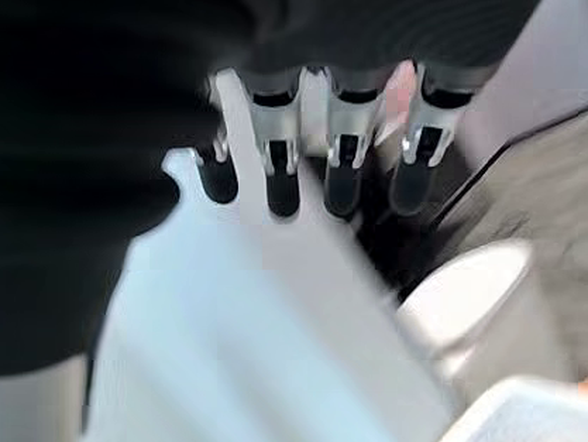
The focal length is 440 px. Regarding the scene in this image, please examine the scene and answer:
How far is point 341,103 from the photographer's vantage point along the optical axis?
17.2 cm

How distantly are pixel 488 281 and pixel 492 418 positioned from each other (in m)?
0.607

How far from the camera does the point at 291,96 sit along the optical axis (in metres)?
0.178

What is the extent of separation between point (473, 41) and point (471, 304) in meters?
0.965

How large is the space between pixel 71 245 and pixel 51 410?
50mm

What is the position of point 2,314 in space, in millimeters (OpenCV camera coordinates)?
(-43, 14, 64)

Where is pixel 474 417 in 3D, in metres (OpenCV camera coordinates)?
(0.188, 0.204, 0.452)

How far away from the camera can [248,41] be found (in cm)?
7.1

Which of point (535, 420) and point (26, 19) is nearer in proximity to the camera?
point (26, 19)

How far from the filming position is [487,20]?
0.284 feet

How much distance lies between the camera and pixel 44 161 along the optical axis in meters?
0.058

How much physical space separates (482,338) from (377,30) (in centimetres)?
92.8

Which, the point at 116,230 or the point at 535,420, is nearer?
the point at 116,230

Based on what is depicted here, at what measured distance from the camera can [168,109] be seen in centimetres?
6.4

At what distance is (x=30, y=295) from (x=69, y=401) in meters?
0.042

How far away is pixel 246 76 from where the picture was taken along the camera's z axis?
16.3 cm

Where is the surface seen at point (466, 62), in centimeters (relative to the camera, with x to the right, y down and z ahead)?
(3.5, -3.2, 9.6)

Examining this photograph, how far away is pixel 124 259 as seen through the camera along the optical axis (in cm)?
7.3

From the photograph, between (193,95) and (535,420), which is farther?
(535,420)

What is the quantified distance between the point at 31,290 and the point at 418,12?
0.078 metres

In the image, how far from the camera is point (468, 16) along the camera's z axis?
0.085 metres
